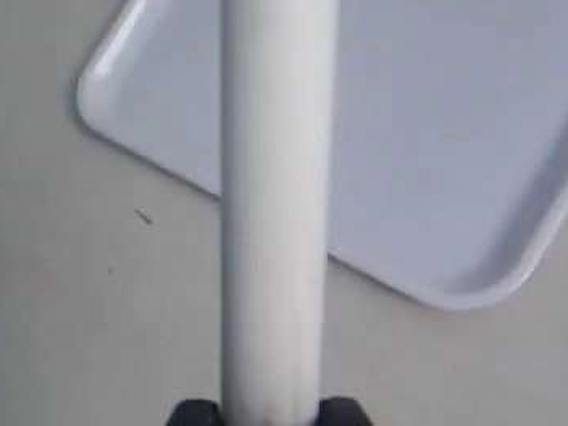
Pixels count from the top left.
- measured depth of the tray seen at [457, 78] (millimetres): 358
- shallower of the spot at [273, 187] and the spot at [131, 116]: spot at [273, 187]
- camera-to-spot at [171, 262] distance (millimetres): 383
- depth to the spot at [52, 375] (millimetres): 387
- lens-to-spot at [84, 44] distance (millimetres): 459
- depth at the spot at [194, 215] (millimetres): 388
- the spot at [370, 179] z distance from camera (millimetres): 356
